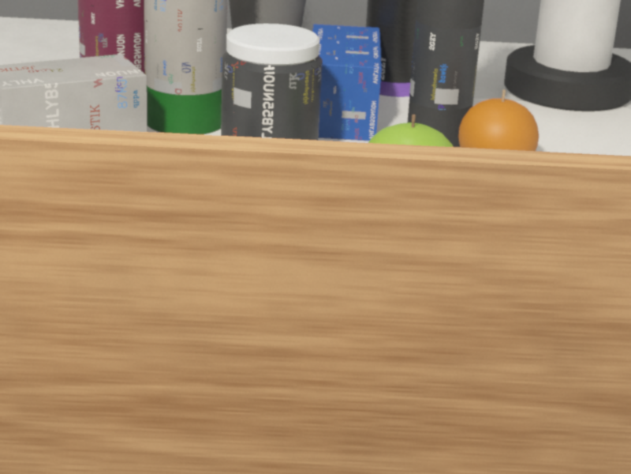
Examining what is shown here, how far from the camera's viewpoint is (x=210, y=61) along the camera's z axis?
112.0cm

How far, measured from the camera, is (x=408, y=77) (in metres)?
1.271

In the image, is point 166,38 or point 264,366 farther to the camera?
point 166,38

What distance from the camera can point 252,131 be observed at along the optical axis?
1022mm

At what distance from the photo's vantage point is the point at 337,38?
1204mm

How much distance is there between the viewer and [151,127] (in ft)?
3.778

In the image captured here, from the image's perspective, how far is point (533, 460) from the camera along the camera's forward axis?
66.9cm

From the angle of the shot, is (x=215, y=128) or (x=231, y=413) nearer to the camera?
(x=231, y=413)

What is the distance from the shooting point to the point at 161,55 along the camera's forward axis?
3.649 feet

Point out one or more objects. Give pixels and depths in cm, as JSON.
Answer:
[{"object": "jar", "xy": [271, 83], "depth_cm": 100.3}]

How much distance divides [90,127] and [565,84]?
49.5 cm

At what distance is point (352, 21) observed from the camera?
5.335ft

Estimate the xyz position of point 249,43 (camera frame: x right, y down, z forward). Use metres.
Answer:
(-0.054, -0.158, 1.003)

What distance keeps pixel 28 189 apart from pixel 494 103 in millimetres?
561

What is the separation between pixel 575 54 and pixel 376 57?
0.241 metres

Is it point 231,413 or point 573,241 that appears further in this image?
point 231,413

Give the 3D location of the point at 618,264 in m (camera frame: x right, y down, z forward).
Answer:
(0.153, 0.014, 0.619)

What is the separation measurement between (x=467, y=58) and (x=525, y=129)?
0.314ft
